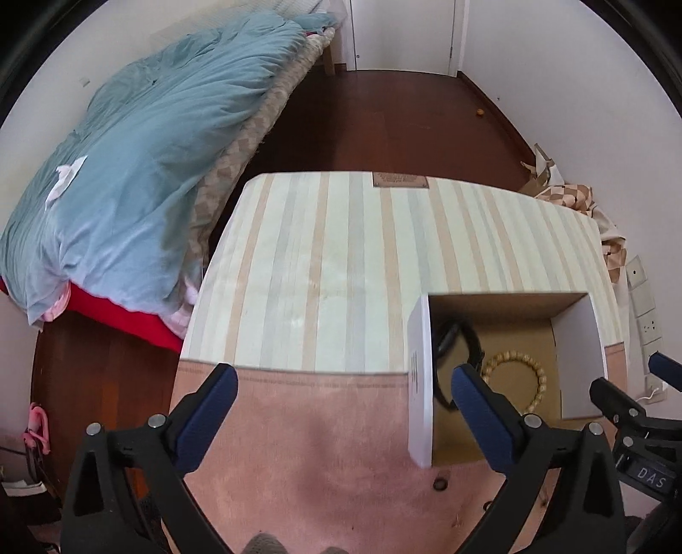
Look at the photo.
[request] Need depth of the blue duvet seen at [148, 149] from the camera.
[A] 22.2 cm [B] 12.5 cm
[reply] [A] 22.2 cm
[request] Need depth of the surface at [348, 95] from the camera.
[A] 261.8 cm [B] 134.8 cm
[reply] [B] 134.8 cm
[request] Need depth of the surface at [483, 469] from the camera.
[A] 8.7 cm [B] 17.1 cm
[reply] [B] 17.1 cm
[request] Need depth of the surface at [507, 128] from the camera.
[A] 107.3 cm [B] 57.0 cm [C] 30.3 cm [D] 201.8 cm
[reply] [A] 107.3 cm
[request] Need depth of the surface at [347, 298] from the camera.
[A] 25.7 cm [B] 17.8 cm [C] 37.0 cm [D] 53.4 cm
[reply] [A] 25.7 cm
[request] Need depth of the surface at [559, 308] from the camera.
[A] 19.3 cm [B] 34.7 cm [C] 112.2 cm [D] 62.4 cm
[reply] [A] 19.3 cm
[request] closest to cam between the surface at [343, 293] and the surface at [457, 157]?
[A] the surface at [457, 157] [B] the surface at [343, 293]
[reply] [B] the surface at [343, 293]
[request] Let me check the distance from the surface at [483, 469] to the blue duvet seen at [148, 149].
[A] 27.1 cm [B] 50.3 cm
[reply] [B] 50.3 cm
